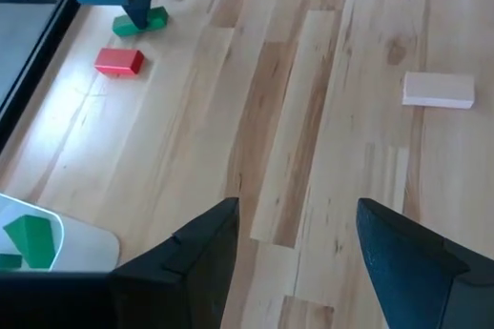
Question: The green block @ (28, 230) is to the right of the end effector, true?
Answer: no

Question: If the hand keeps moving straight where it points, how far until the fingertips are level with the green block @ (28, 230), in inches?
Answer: 6.6 in

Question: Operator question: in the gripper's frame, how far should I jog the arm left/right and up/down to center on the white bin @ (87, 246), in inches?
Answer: 7.0 in left, 4.3 in down

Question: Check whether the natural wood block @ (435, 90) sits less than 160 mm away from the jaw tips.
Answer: no

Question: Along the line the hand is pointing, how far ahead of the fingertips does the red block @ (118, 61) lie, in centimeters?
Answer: 32.1 cm

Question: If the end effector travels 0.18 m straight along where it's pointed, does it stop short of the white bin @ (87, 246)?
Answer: no

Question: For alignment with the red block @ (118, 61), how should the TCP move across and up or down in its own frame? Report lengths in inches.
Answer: 8.4 in left, 1.6 in up

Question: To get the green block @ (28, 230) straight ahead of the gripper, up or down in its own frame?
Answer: down

